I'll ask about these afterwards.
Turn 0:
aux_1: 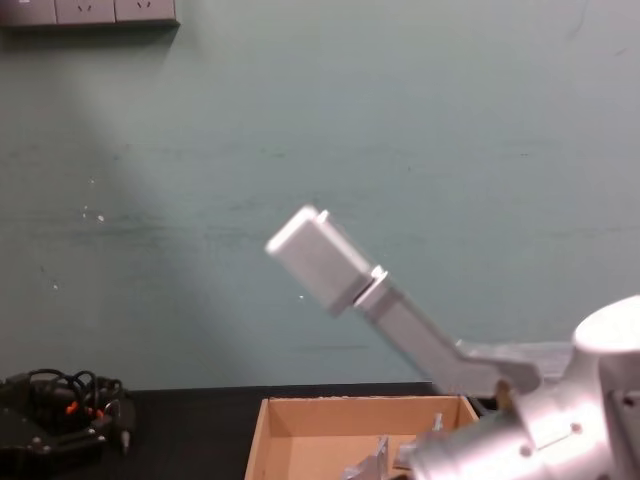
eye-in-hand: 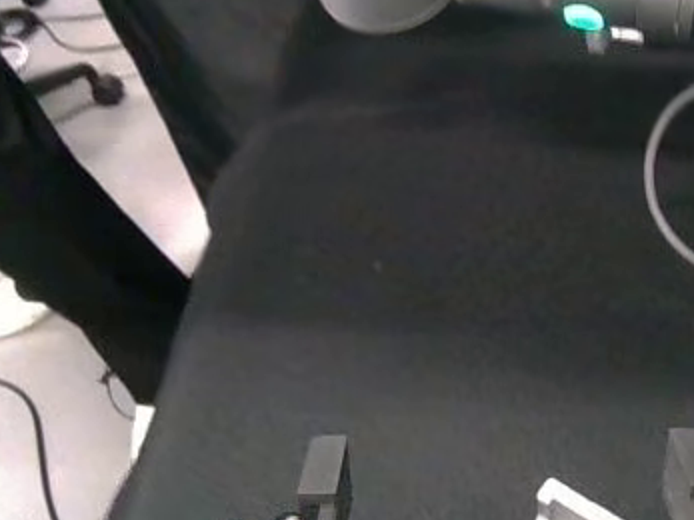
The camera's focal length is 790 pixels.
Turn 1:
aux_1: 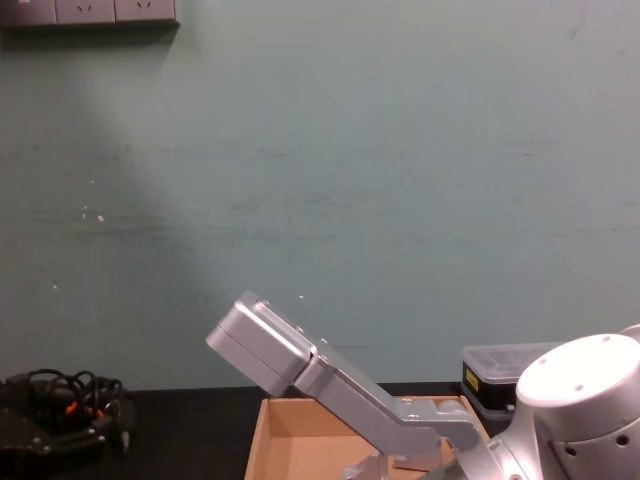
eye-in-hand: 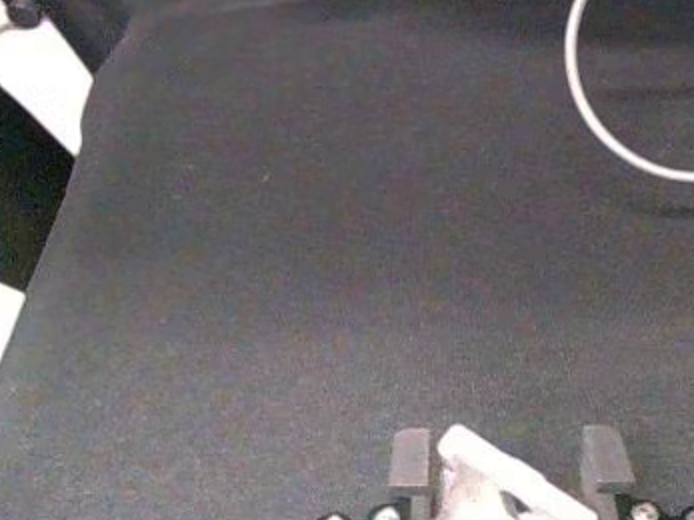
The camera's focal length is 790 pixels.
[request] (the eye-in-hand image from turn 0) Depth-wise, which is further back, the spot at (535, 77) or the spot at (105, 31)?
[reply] spot at (105, 31)
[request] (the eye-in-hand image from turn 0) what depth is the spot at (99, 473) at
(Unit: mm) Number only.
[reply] 1120
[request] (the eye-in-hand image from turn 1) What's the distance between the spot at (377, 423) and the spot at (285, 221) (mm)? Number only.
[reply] 79
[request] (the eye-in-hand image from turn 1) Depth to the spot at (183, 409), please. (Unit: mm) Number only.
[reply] 231
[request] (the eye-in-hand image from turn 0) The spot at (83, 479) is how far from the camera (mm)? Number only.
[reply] 1120
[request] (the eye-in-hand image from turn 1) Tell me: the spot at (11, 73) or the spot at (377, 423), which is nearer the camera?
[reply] spot at (377, 423)
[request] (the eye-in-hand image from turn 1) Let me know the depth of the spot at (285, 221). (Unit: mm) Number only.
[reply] 263
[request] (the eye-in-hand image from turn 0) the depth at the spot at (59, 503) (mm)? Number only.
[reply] 1108
